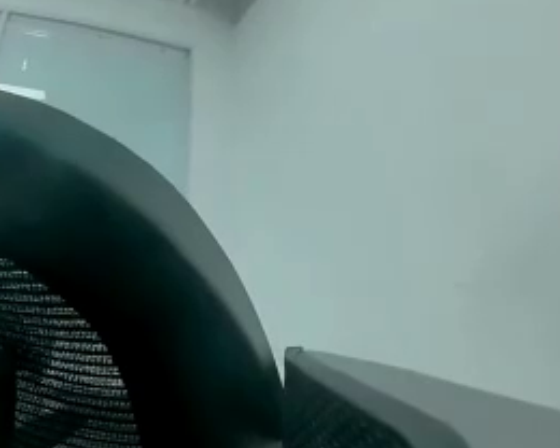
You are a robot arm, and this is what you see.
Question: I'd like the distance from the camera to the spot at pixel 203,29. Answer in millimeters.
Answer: The depth is 1739 millimeters.

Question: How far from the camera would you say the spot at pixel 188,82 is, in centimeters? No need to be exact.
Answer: It's about 165 centimeters away.

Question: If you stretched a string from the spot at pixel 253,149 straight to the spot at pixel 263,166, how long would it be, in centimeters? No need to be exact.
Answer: About 14 centimeters apart.

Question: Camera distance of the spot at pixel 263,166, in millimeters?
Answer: It's about 1533 millimeters away.

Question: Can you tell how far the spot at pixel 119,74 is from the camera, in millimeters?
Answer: Maybe 1407 millimeters.

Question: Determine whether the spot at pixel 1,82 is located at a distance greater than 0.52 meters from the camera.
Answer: yes

